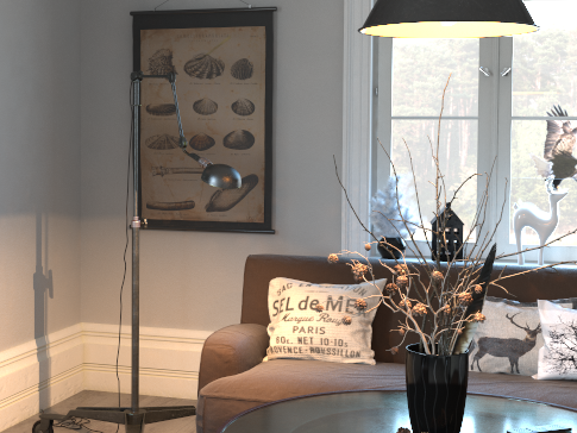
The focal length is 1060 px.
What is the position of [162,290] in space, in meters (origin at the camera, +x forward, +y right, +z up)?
(5.52, -0.66, -0.39)

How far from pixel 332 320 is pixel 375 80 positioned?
1383mm

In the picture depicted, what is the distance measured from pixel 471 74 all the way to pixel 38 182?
2172mm

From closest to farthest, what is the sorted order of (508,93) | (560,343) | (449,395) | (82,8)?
(449,395) → (560,343) → (508,93) → (82,8)

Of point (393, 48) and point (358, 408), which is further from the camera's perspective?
point (393, 48)

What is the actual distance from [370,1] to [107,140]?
1562 mm

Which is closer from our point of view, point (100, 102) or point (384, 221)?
point (384, 221)

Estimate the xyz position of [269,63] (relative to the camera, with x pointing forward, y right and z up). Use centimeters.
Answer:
(525, -10, 76)

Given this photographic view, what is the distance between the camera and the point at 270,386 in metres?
4.06

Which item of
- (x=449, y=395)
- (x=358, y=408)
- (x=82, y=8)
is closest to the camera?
(x=449, y=395)

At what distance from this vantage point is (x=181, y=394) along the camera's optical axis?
549 cm

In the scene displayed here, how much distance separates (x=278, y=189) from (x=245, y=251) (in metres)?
0.36

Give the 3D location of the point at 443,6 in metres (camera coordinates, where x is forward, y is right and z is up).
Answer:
(2.76, 0.40, 0.55)

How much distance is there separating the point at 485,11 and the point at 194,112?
9.15 ft

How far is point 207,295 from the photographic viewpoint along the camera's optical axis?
5.46m

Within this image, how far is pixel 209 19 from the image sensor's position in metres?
5.31

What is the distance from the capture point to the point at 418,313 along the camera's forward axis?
118 inches

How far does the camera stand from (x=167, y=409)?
15.0 feet

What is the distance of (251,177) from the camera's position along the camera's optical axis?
5313 mm

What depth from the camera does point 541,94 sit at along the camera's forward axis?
16.4ft

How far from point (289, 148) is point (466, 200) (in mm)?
906

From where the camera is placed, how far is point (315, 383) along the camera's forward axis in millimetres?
4043

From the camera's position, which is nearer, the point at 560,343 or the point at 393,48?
the point at 560,343
